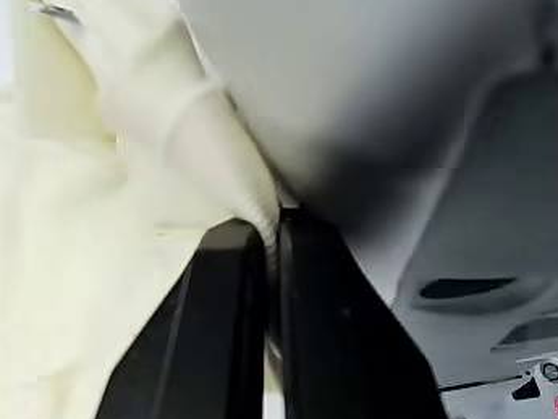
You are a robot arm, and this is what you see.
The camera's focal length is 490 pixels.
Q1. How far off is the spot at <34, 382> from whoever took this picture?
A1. I'd estimate 26.5 cm.

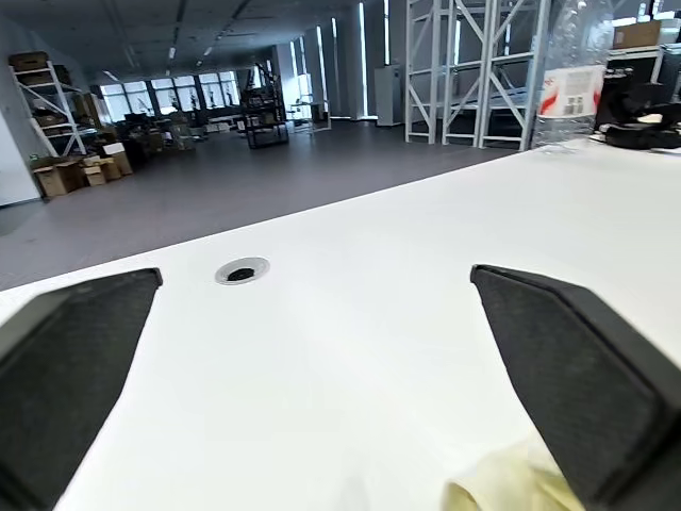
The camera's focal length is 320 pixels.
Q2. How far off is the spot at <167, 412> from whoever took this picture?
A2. I'd estimate 19.6 cm.

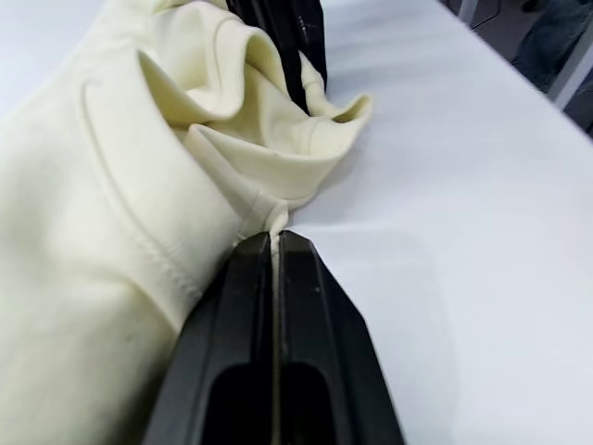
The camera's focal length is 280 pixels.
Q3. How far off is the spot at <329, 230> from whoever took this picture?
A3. I'd estimate 10.3 cm.

